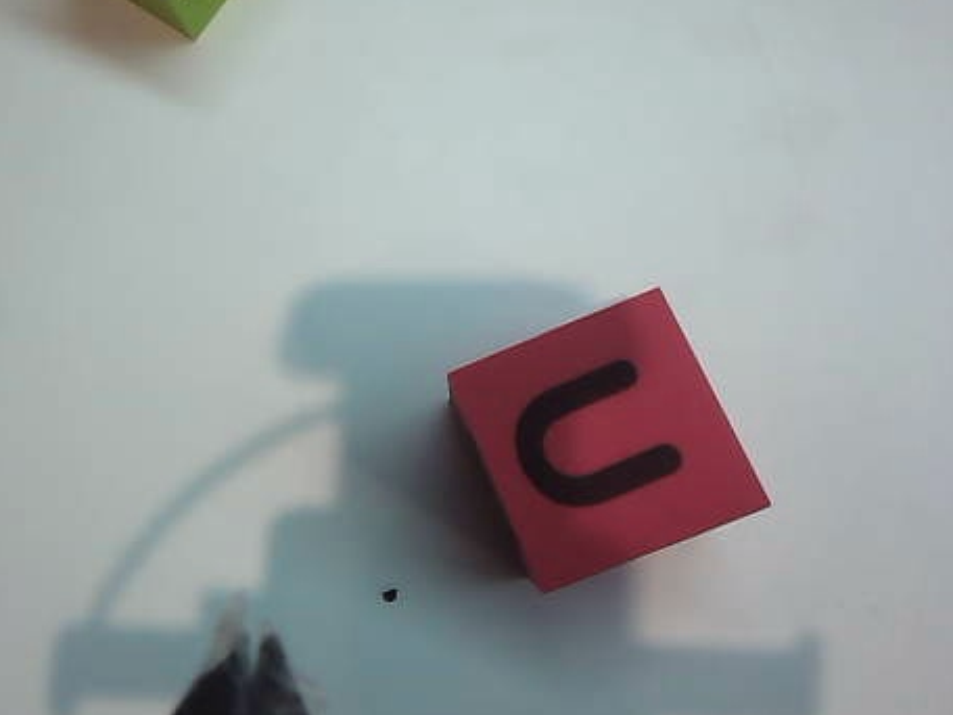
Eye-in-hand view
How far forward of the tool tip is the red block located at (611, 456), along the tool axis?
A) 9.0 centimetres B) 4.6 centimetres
A) 9.0 centimetres
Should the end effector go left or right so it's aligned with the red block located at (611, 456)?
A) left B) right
B) right
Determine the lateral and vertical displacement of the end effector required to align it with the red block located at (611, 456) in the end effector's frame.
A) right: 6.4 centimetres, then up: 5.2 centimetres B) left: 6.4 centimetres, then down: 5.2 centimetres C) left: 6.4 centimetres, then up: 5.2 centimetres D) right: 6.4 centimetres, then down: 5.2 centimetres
D) right: 6.4 centimetres, then down: 5.2 centimetres
